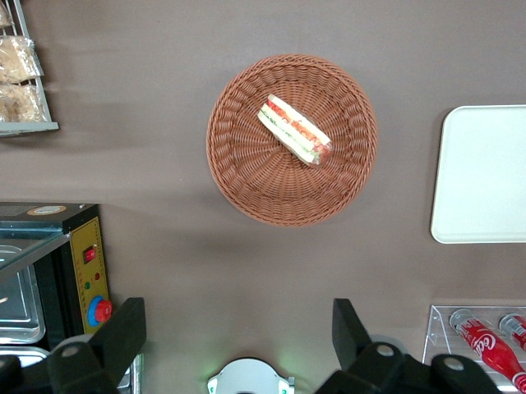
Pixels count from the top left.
[request] Which would use up more space in a suitcase: the basket at pixel 246,185 or the sandwich at pixel 294,130?
[reply] the basket
[request] In a smallest-to-largest lineup, would putting the sandwich at pixel 294,130 after the basket at pixel 246,185 be a mistake?
[reply] yes
